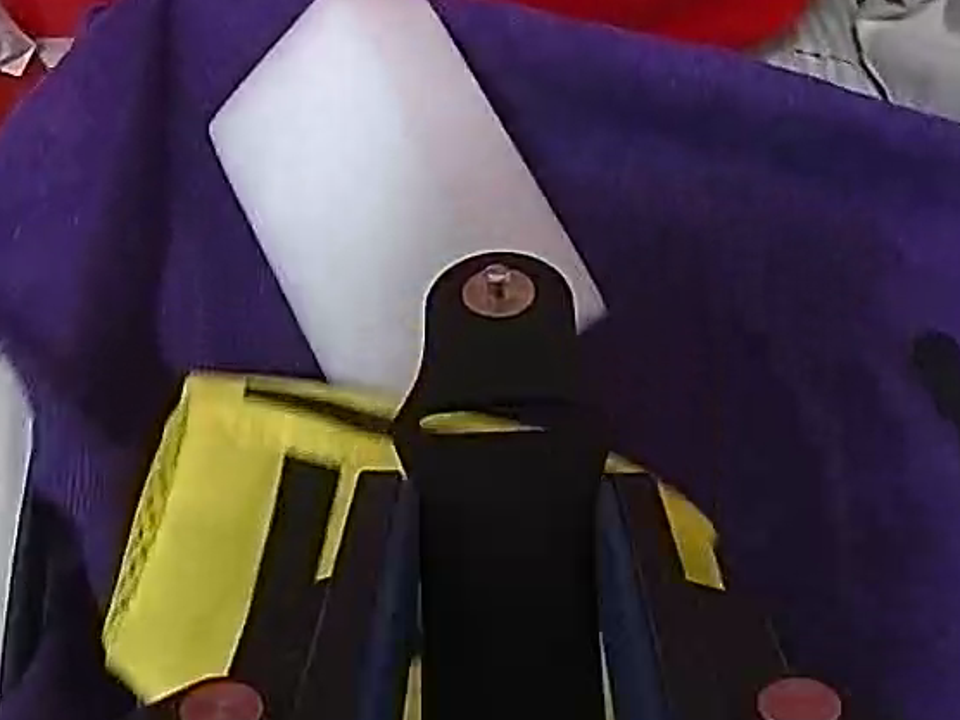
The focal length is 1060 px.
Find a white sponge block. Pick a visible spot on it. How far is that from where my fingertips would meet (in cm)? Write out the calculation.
Where the fingertips would meet: at (501, 513), depth: about 13.1 cm
White sponge block: at (370, 163), depth: about 20.9 cm
Ahead = object depth - fingertip depth = 20.9 - 13.1 = 7.8 cm
Right of the fingertips: about -2.6 cm
Down from the fingertips: about -4.9 cm
Distance = sqrt(ahead^2 + right^2 + down^2) = sqrt(7.8^2 + (-2.6)^2 + (-4.9)^2) = 9.6 cm
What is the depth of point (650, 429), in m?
0.25
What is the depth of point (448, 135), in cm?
20.8
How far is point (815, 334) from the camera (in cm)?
27.6
